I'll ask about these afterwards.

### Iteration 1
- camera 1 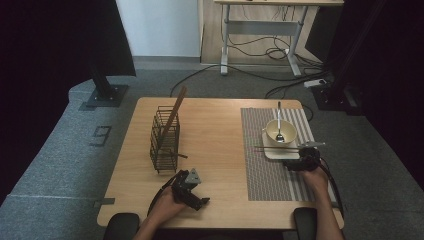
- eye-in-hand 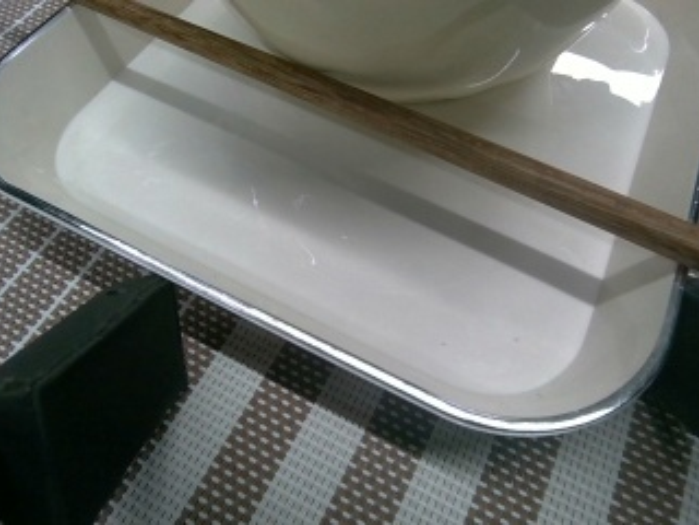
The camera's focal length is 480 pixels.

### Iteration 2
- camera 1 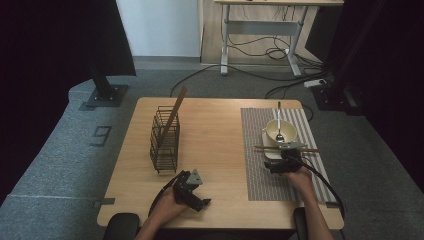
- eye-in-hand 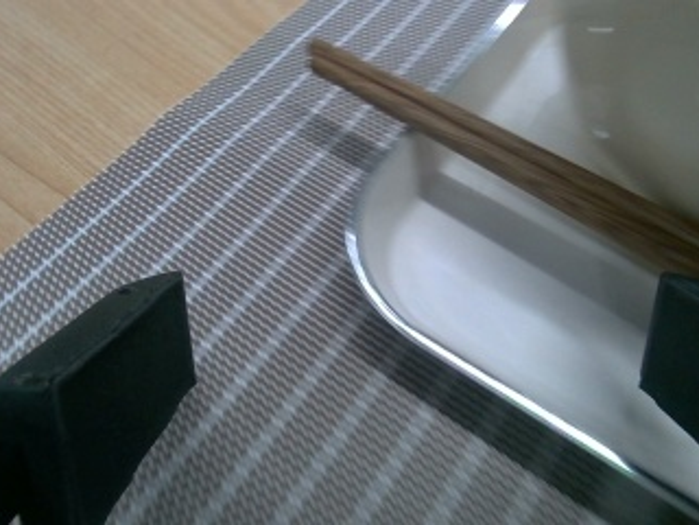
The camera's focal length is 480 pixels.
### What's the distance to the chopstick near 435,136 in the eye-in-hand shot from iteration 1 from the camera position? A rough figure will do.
9cm from the camera.

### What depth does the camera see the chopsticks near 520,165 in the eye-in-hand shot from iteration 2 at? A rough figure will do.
11cm from the camera.

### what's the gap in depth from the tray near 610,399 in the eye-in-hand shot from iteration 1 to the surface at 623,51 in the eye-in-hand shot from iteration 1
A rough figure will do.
About 6cm.

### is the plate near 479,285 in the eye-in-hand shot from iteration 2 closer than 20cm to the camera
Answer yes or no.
Yes

